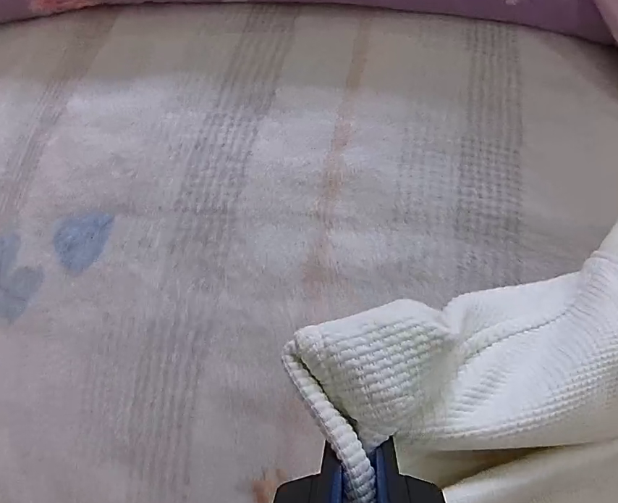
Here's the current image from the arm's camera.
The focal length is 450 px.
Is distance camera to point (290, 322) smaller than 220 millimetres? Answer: No.
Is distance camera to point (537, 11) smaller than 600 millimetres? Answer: Yes.
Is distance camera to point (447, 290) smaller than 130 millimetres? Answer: No.
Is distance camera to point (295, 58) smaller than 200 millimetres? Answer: No.
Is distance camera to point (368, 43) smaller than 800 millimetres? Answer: Yes.
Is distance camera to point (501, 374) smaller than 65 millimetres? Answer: No.
